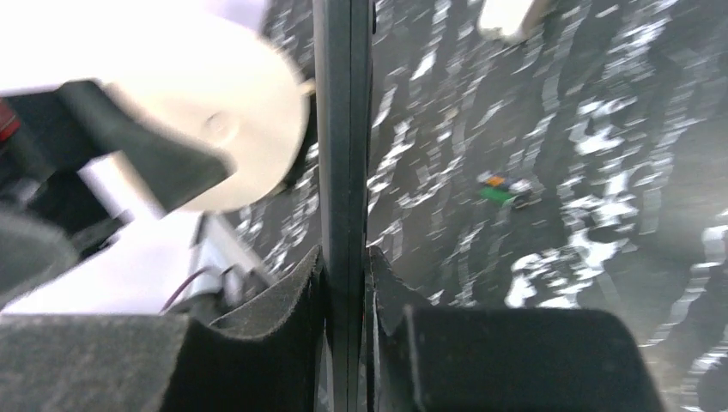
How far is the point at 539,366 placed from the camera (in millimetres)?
31

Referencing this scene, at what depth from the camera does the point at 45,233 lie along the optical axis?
0.437 ft

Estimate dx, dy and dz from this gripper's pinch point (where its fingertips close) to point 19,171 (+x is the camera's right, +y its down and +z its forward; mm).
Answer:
(-186, -39, 58)

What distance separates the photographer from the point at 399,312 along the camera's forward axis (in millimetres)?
80

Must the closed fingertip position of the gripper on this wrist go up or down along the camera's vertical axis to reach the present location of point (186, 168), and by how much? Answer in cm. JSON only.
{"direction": "up", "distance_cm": 4.3}

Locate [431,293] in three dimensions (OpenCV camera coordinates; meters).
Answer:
(0.068, 0.085, 0.378)

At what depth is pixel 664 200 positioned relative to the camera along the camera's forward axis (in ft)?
0.83

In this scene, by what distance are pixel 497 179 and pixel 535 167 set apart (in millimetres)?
32

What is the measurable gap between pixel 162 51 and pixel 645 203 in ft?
1.43

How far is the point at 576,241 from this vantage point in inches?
11.38

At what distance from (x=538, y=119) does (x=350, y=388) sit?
0.914ft

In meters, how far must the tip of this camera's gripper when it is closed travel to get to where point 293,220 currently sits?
0.41

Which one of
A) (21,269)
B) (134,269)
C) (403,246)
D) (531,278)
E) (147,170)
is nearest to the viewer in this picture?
(21,269)

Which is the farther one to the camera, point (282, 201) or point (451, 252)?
point (282, 201)

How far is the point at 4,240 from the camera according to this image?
0.438 ft

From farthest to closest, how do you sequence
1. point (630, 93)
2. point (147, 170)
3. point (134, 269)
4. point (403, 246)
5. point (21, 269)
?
point (134, 269)
point (403, 246)
point (630, 93)
point (147, 170)
point (21, 269)

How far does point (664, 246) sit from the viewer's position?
0.25 meters

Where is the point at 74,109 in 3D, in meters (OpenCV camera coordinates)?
(-0.180, -0.062, 0.229)

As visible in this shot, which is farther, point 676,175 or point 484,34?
point 484,34

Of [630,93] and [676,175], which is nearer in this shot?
[676,175]

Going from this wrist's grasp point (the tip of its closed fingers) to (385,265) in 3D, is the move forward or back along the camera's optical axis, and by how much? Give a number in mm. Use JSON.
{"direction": "back", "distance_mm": 31}

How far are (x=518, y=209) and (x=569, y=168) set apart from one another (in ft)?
0.17

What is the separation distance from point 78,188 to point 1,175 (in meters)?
0.04

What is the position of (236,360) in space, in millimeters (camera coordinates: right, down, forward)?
(-16, 19, 46)

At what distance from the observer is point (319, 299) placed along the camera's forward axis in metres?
0.10

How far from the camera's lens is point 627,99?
271 millimetres

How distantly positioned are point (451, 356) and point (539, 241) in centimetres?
31.0
